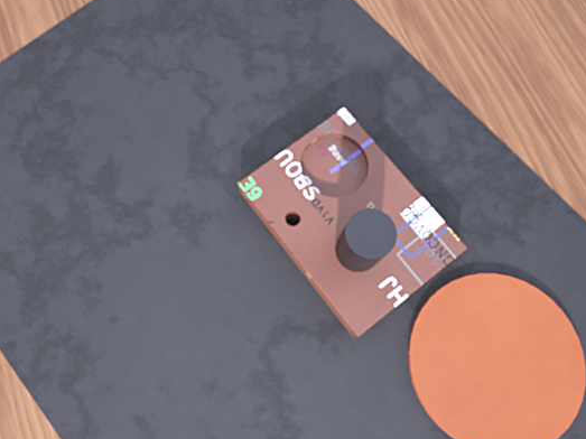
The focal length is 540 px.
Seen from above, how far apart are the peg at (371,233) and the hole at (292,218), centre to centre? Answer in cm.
3.8

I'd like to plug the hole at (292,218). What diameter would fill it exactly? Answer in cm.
0.8

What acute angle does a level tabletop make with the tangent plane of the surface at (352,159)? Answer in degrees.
0

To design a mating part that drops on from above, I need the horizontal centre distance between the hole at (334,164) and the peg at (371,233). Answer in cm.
4.9

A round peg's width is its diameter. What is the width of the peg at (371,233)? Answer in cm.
2.4

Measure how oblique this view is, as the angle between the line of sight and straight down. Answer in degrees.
14

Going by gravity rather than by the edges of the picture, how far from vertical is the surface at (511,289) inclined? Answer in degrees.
90

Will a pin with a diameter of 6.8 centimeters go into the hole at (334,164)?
no

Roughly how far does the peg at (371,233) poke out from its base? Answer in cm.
3.9

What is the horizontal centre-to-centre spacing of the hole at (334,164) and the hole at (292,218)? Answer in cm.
3.9

